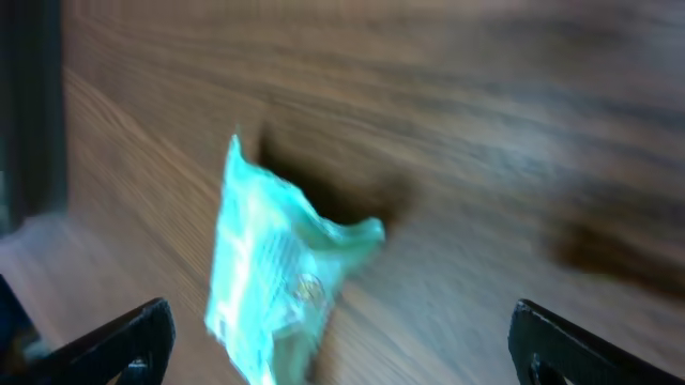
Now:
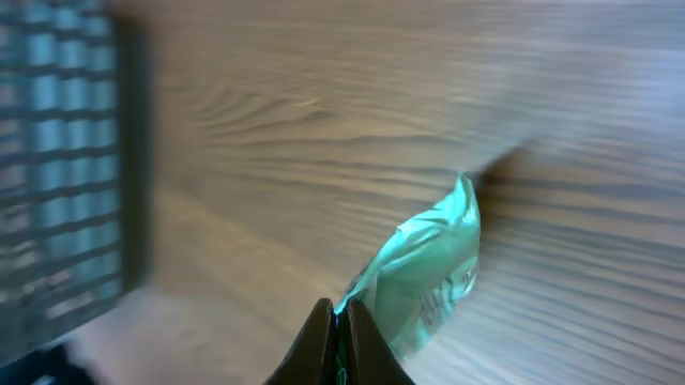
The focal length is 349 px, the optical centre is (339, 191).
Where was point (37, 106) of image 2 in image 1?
out of view
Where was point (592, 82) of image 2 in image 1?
out of view
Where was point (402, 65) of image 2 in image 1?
out of view
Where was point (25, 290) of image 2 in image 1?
out of view
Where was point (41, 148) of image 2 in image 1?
out of view
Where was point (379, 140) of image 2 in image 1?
[430, 19]
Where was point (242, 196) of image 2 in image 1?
[181, 104]
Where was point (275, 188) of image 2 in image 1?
[231, 97]
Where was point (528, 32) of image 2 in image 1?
out of view
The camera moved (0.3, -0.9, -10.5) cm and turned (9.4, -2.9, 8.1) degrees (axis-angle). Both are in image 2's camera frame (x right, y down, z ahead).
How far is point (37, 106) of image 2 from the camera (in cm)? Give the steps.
Match in image 1: out of view, so can't triangulate
Estimated depth ~ 29.4 cm
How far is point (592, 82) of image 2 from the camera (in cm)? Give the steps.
Match in image 1: out of view, so can't triangulate
Estimated depth ~ 15.7 cm
